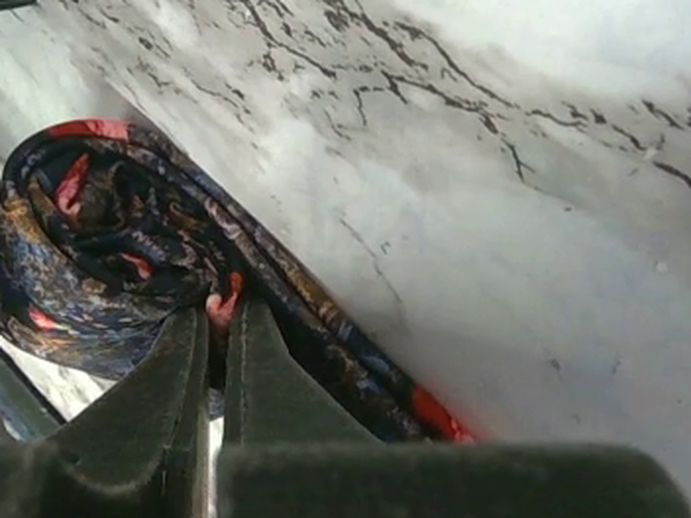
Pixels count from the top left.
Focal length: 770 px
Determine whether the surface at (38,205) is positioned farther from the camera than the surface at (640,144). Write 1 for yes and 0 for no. 1
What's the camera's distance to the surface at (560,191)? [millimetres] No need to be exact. 94 mm.
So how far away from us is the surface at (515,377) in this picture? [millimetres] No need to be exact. 119 mm.
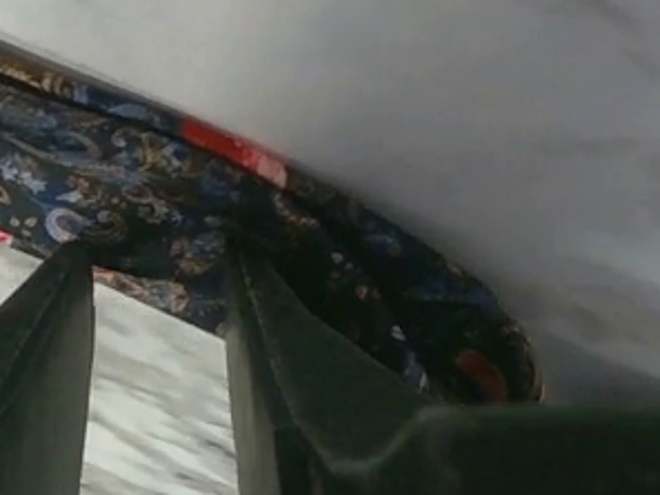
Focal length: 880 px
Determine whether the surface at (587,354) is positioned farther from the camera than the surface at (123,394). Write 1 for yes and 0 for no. 0
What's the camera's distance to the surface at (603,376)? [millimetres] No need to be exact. 157 mm.
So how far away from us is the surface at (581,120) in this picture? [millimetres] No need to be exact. 114 mm.
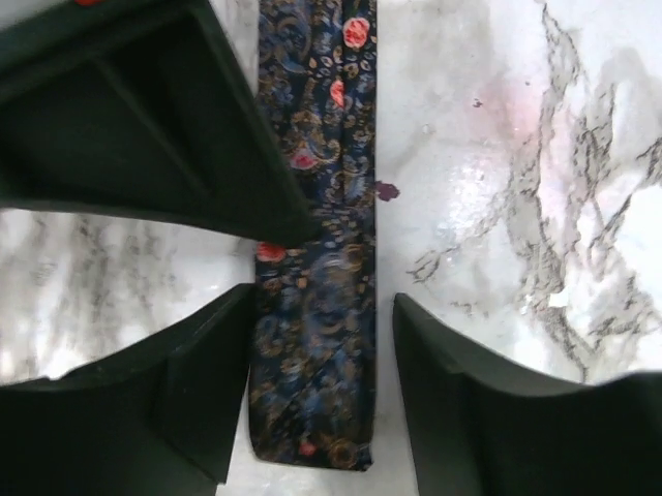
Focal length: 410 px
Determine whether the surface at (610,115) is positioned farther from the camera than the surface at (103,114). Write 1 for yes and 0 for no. 1
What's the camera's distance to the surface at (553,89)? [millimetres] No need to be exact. 157 mm.
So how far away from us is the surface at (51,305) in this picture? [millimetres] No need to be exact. 161 mm.
